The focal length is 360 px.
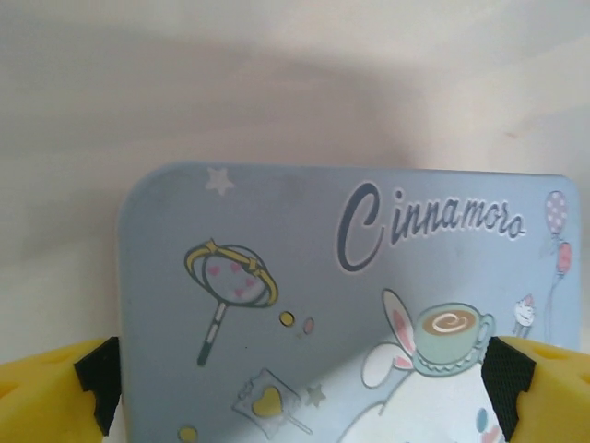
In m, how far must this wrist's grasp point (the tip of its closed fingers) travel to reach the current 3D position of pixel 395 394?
0.03

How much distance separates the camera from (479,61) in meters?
0.23

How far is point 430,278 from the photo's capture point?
0.11 m

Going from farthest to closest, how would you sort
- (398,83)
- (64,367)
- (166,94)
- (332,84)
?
(398,83) → (332,84) → (166,94) → (64,367)

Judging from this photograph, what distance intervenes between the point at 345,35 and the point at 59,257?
6.36 inches

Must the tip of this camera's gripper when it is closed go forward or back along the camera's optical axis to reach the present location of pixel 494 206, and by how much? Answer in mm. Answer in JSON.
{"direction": "forward", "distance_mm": 28}

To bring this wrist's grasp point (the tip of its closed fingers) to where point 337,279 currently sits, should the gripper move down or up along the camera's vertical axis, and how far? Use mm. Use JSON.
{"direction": "up", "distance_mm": 20}

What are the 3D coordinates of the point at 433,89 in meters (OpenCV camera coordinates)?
(0.082, -0.078, 0.214)

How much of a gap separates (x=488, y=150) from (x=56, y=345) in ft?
0.84

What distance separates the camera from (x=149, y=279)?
7.3cm

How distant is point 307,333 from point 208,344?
0.02 metres

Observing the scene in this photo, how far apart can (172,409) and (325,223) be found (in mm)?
53

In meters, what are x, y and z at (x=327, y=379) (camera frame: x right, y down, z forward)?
(0.008, 0.040, 0.090)

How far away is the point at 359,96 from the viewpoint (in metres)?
0.19

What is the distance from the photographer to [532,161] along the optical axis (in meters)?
0.27

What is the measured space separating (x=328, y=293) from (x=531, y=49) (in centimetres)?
27.7

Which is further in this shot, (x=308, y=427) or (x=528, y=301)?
(x=528, y=301)

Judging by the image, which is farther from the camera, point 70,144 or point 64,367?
point 70,144

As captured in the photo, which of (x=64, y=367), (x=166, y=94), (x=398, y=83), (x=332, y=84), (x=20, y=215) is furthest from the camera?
(x=398, y=83)

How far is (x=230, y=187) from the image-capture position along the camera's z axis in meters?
0.08

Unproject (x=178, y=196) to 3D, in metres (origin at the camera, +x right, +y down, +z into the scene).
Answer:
(-0.024, -0.005, 0.074)

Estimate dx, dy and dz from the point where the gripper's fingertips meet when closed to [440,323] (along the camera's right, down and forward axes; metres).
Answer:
(0.042, -0.004, 0.015)

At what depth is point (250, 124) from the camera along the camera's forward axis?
159mm

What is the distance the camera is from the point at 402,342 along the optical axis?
10.1 centimetres

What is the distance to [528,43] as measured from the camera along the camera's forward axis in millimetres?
260

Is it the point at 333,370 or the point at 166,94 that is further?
the point at 166,94

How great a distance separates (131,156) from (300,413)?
10.7 cm
